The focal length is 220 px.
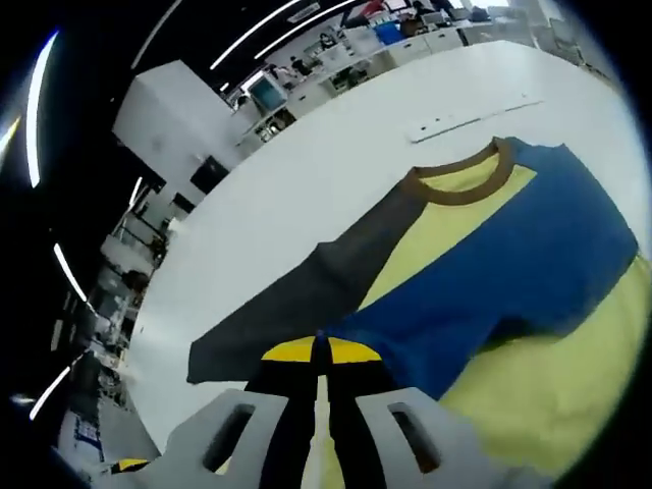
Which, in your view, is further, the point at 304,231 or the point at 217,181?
the point at 217,181

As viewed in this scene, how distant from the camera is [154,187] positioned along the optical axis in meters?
2.567

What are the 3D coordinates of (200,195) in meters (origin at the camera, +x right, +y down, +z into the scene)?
(-1.757, -0.727, 2.723)

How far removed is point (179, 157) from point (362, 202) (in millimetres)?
2948

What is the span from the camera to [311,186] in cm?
37.0

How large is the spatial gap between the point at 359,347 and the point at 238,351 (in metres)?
0.220

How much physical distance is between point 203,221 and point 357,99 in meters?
0.727

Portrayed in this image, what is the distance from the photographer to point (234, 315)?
295mm

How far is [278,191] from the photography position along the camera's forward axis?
1.475 feet

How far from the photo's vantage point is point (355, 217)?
257mm

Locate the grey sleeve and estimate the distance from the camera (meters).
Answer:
(295, 306), 0.231 meters

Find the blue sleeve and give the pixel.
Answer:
(530, 265)

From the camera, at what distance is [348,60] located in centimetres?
148.0

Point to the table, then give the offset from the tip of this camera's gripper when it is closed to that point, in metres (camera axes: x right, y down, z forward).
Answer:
(336, 163), offset (0.016, -0.200, 0.236)

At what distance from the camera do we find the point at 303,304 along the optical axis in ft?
0.744

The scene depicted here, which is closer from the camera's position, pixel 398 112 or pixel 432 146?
pixel 432 146

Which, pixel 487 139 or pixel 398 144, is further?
pixel 398 144

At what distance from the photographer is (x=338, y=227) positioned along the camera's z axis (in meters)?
0.266

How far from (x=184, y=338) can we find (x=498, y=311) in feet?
1.691

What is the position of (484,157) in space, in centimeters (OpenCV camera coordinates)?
(18.3, -9.9, 17.6)
